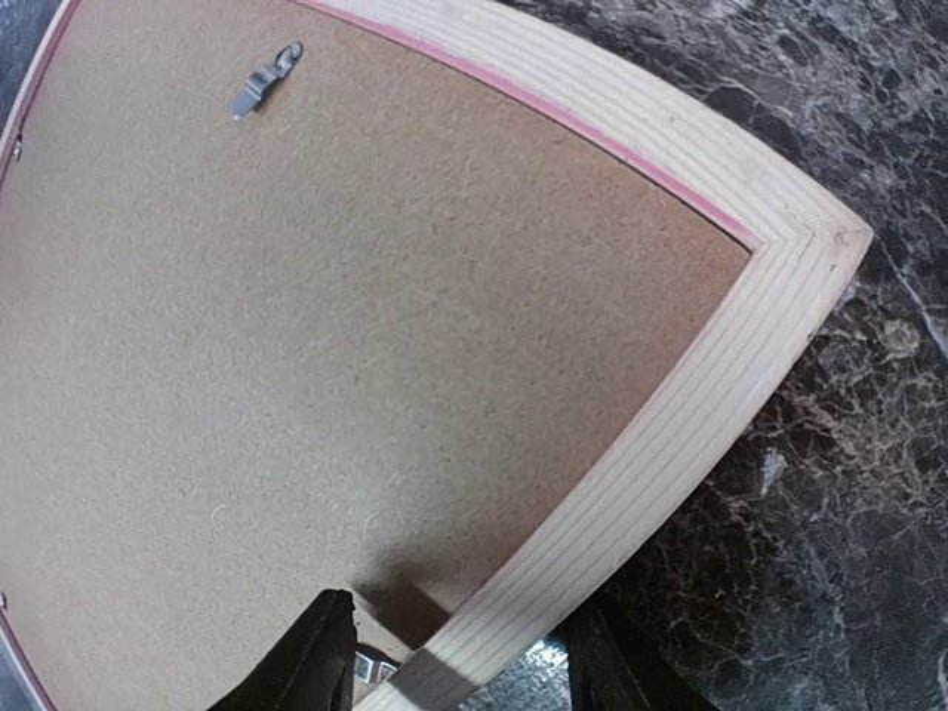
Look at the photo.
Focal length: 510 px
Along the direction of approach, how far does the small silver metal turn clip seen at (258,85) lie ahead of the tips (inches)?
Something like 3.0 inches.
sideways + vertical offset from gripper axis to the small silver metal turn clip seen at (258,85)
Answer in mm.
The gripper should go 56 millimeters left and 103 millimeters up.
